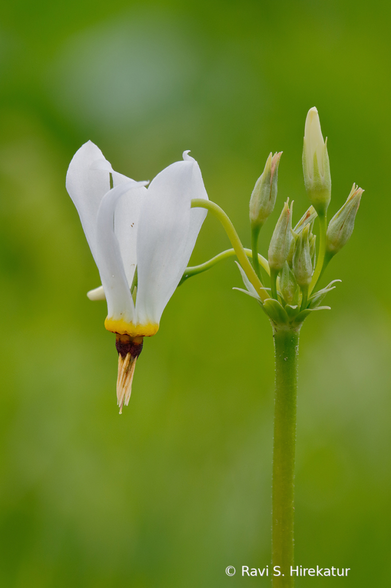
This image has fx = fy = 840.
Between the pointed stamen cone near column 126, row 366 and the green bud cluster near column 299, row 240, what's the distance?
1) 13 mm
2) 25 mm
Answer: 2
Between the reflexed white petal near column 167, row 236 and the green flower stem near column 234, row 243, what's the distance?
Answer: 8 mm
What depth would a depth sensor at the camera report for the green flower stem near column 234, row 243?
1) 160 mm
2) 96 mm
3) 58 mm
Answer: 2
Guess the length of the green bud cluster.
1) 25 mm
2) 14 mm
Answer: 1
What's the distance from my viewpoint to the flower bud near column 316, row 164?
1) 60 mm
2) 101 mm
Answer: 2
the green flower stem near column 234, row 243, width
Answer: 1 mm
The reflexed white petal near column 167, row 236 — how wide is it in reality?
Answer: 6 mm
